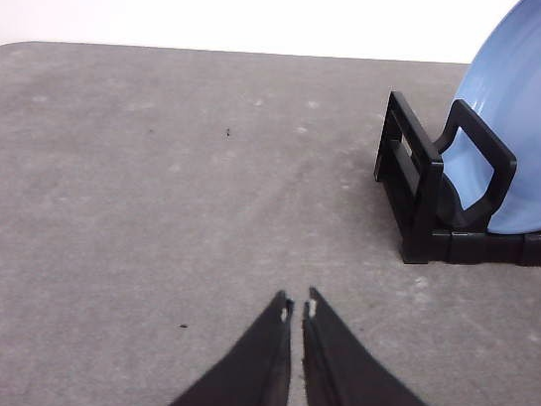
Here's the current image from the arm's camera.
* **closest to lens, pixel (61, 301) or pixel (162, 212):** pixel (61, 301)
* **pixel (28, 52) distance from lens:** 66.0 cm
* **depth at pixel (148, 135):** 45.7 cm
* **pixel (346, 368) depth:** 8.5 cm
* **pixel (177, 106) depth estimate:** 51.9 cm
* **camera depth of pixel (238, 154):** 43.1 cm
